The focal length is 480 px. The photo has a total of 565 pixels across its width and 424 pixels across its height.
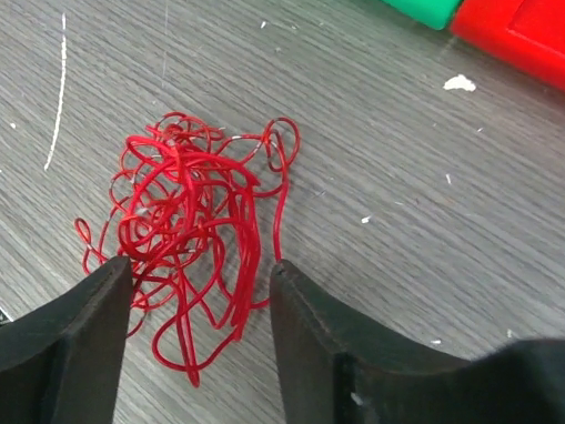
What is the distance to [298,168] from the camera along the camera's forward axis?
19.7cm

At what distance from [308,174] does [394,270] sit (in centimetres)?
4.9

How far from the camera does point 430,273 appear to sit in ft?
0.603

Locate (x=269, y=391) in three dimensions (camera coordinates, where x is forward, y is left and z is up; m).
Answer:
(0.182, 0.006, -0.068)

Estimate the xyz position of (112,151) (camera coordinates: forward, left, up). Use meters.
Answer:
(0.208, 0.077, 0.027)

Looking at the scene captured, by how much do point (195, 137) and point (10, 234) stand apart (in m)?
0.099

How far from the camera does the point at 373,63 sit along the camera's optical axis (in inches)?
7.89

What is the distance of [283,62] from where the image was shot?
20.5 centimetres

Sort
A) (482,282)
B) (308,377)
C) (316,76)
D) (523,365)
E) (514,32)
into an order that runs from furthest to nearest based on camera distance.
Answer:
1. (316,76)
2. (482,282)
3. (514,32)
4. (308,377)
5. (523,365)

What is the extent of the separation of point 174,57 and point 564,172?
0.523ft

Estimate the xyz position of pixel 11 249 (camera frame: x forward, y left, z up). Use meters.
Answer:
(0.206, 0.125, -0.017)

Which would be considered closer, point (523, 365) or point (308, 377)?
point (523, 365)

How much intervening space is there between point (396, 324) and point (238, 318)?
58 mm

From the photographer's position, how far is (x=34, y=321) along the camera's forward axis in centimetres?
8.7

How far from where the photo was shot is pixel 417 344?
85mm

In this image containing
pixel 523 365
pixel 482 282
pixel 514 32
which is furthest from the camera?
pixel 482 282

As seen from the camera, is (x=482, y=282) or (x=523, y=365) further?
(x=482, y=282)

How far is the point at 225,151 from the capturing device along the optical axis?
0.661 ft

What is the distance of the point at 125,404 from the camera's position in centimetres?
18.7

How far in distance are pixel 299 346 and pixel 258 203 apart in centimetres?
10.0

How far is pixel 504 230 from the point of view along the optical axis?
0.184m

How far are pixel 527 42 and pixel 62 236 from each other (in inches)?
7.45

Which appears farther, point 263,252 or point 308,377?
point 263,252
